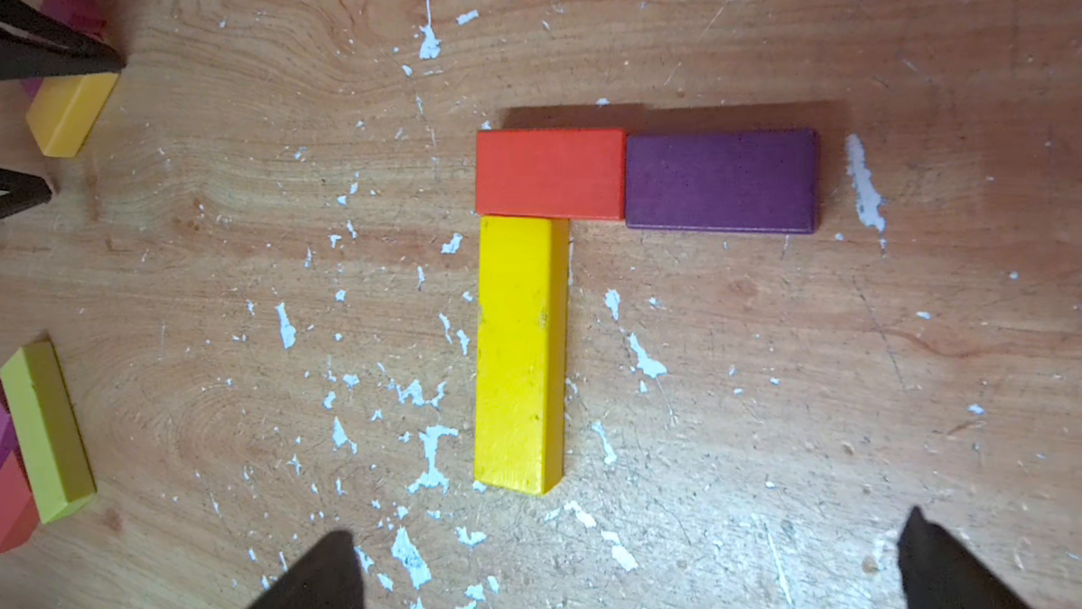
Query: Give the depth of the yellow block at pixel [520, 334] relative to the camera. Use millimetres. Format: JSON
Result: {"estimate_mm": 215}
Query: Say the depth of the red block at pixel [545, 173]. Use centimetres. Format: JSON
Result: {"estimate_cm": 21.1}
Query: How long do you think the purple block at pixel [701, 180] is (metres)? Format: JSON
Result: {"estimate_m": 0.059}
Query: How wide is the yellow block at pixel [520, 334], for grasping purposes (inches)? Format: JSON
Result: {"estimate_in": 1.3}
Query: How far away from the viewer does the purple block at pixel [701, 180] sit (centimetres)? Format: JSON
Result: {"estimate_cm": 18.9}
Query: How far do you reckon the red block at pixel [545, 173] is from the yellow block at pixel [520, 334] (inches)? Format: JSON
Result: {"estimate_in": 2.1}
